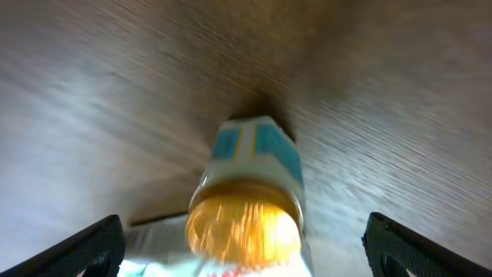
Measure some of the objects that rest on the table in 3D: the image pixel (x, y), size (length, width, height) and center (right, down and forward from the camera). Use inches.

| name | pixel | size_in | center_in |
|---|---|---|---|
| orange-capped bottle | [247, 208] | [1.4, 1.1, 2.2] | [0.1, 0.6, 3.9] |

